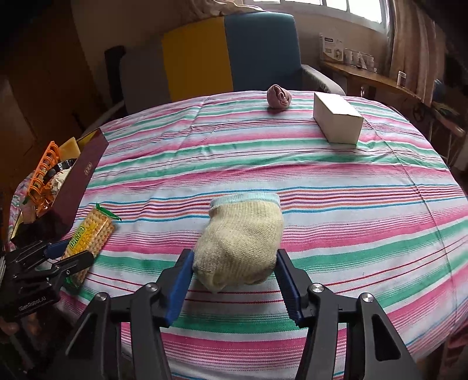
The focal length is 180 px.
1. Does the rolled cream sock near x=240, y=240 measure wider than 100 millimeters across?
no
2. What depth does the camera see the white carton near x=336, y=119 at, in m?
0.197
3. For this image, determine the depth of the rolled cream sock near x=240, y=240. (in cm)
10.3
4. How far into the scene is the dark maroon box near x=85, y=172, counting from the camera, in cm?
25.5
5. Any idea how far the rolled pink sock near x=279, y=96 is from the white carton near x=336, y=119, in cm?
14.1
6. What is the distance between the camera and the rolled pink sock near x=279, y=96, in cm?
29.1
